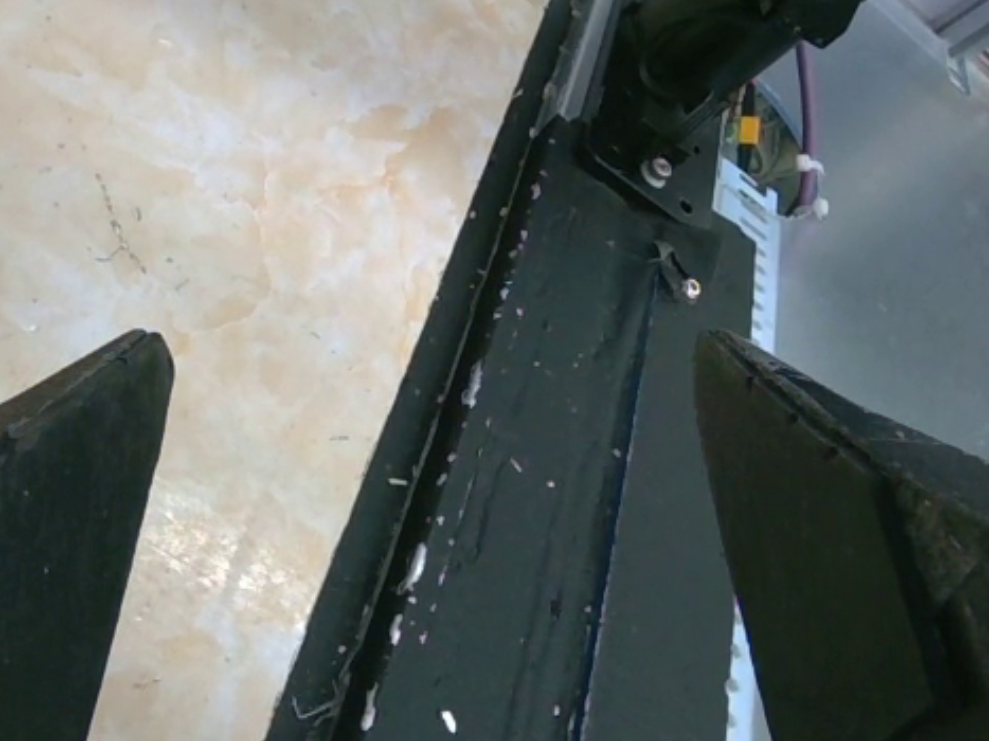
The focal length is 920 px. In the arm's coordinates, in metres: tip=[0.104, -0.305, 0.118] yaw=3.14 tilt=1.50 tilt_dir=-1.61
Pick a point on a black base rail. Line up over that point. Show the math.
Black base rail: pixel (577, 471)
Spot straight below the gripper: (210, 540)
Offset right in the image ≈ 0.118 m
Offset up in the image ≈ 0.041 m
Image right, in the arm's axes = (cos(yaw), sin(yaw)) = (cos(3.14), sin(3.14)) = (-1.000, 0.002)
Image up, in the arm's axes = (-sin(yaw), cos(yaw)) = (-0.002, -1.000)
Move = offset right × image right + offset up × image up = 0.118 × (-1.000, 0.002) + 0.041 × (-0.002, -1.000) = (-0.118, -0.041) m
Goal = tip + move = (0.104, -0.305) + (-0.118, -0.041) = (-0.014, -0.346) m
Distance to move = √((-0.118)² + (-0.041)²) = 0.125 m
Lined up before the move (within 0.02 m)? 0.125 ≥ 0.02, so no
